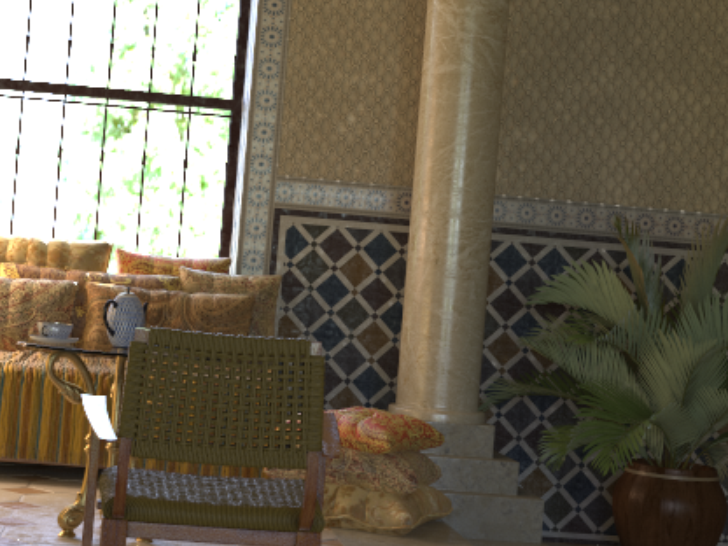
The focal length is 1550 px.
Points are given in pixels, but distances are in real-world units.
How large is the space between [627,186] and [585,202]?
0.35 meters

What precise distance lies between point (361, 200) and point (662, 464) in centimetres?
286

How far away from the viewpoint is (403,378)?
1078 centimetres

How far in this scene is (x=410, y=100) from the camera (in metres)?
11.5

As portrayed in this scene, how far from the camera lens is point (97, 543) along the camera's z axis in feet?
25.5

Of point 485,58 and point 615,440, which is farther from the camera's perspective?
point 485,58

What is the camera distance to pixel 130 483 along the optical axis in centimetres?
529

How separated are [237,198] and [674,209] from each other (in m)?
3.33

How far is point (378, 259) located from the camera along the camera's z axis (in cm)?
1151

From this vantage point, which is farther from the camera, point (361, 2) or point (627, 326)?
point (361, 2)

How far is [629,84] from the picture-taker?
38.7 ft

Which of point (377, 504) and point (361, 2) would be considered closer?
point (377, 504)

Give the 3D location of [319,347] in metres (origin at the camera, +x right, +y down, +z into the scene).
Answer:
(-0.14, 0.24, 4.99)

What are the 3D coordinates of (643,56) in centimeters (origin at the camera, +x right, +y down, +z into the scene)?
(211, -164, 1180)

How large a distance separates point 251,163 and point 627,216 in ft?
9.40

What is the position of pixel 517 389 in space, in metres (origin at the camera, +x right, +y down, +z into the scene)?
(1.06, 0.81, 10.83)

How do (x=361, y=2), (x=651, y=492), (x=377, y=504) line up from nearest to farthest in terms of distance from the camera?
(x=377, y=504) < (x=651, y=492) < (x=361, y=2)

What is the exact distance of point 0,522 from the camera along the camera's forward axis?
816cm

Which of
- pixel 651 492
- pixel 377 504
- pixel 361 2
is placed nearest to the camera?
pixel 377 504

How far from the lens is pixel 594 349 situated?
10284 mm

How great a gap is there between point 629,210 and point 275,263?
270 centimetres

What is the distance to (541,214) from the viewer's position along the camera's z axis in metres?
11.7

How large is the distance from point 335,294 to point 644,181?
2.51 m
